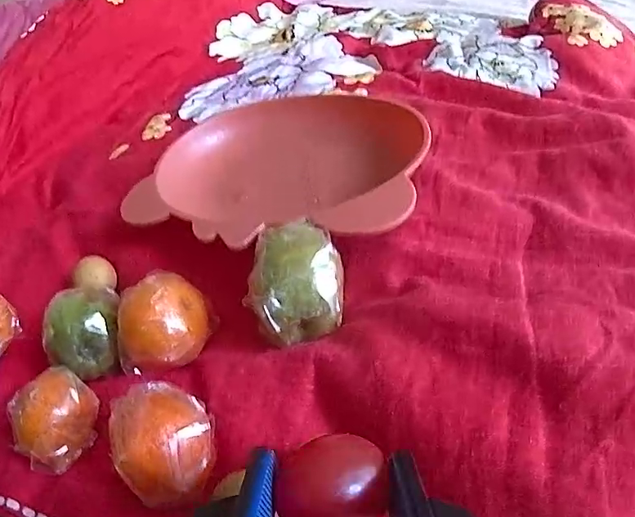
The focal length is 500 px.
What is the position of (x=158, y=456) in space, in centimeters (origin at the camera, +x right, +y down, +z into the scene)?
(-5.3, 6.3, 14.8)

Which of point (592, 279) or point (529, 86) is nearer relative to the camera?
point (592, 279)

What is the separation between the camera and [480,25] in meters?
0.476

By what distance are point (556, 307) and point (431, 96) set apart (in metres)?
0.198

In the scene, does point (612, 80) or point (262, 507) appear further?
point (612, 80)

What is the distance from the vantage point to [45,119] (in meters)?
0.416

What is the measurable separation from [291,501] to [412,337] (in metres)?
0.091

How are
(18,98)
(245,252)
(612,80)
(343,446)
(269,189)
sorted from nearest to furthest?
(343,446)
(245,252)
(269,189)
(612,80)
(18,98)

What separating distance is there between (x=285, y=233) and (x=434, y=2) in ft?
1.760

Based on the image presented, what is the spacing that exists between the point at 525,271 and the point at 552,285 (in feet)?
0.051

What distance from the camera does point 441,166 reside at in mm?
265

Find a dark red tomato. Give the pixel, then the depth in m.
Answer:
(333,483), 0.105 m

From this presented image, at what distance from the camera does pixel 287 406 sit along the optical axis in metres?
0.176

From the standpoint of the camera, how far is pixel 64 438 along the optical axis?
17.0cm

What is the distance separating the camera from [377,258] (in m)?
0.222

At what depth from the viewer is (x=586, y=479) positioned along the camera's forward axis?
0.117 metres

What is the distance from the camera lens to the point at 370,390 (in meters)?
0.166

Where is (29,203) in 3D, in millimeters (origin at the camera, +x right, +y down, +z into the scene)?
(-239, -54, 369)
